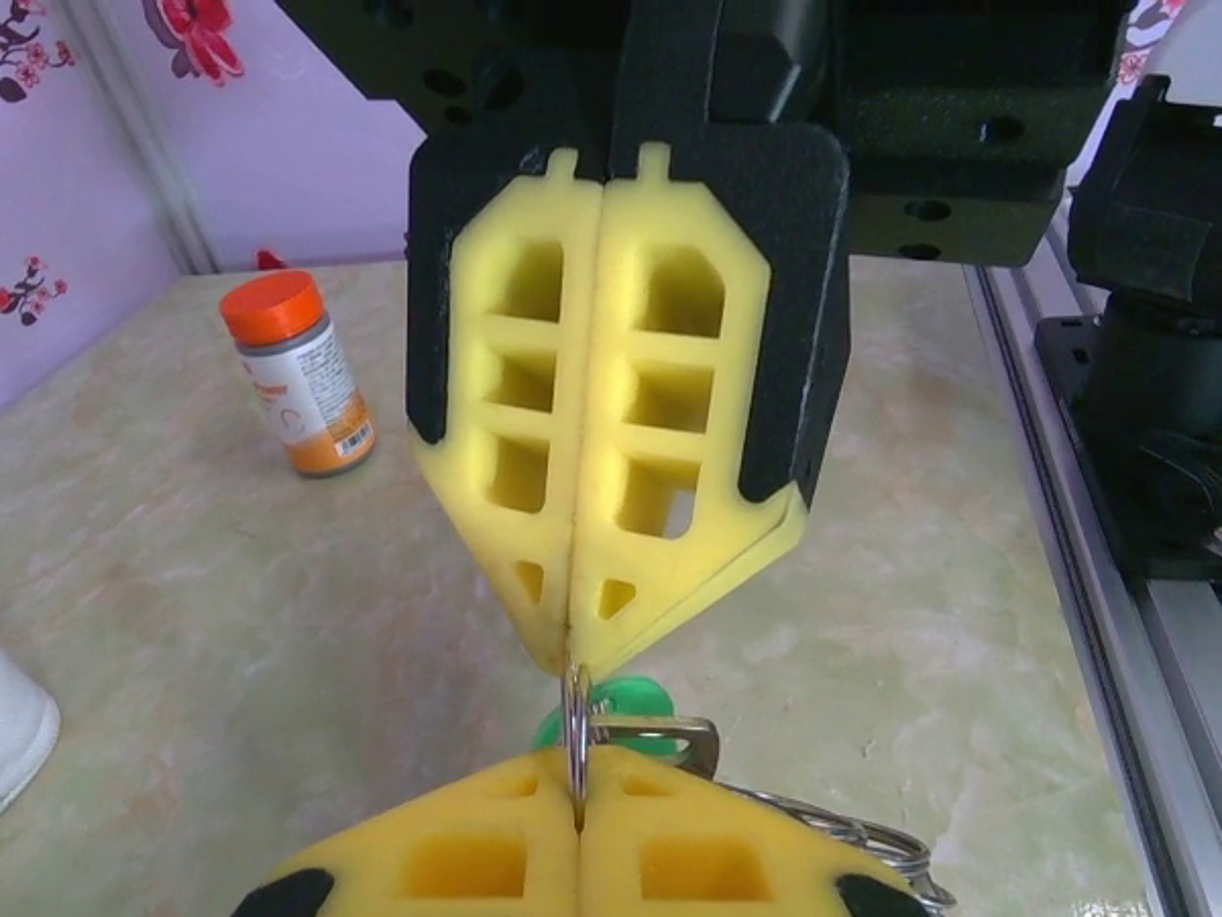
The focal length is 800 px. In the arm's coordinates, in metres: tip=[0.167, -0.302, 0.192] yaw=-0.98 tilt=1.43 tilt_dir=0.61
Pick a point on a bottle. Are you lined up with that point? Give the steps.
Bottle: at (296, 365)
Spot straight below the gripper: (579, 738)
Offset right in the picture ≈ -0.173 m
Offset up in the picture ≈ 0.320 m
Picture right, in the arm's axes = (cos(yaw), sin(yaw)) = (cos(-0.98), sin(-0.98)) = (0.557, -0.830)
Picture up, in the arm's axes = (-sin(yaw), cos(yaw)) = (0.830, 0.557)
Move = offset right × picture right + offset up × picture up = -0.173 × (0.557, -0.830) + 0.320 × (0.830, 0.557) = (0.169, 0.322) m
New position = tip + move = (0.167, -0.302) + (0.169, 0.322) = (0.336, 0.020) m
Distance to move = √(0.169² + 0.322²) = 0.364 m
Lined up (within 0.02 m)? 0.364 ≥ 0.02, so no
